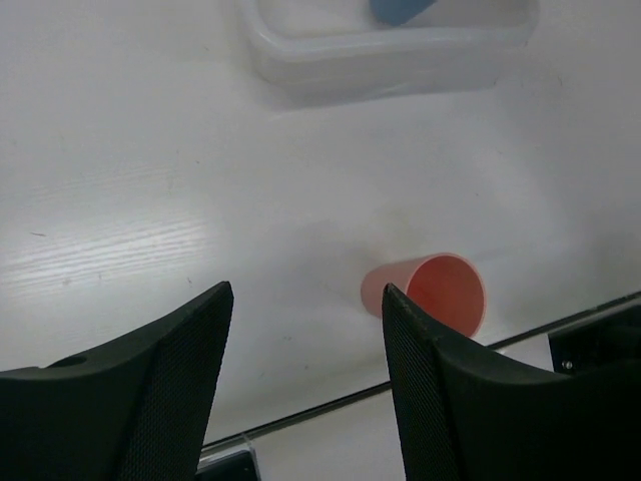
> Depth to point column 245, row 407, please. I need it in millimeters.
417 millimeters.
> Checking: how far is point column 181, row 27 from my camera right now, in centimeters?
I'd say 41.7 centimeters.
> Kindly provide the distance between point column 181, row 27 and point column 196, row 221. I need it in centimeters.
roughly 20.9 centimeters
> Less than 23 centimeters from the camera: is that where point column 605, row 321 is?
no
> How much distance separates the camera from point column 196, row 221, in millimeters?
I'd say 412 millimeters.
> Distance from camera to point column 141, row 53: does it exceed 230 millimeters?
yes
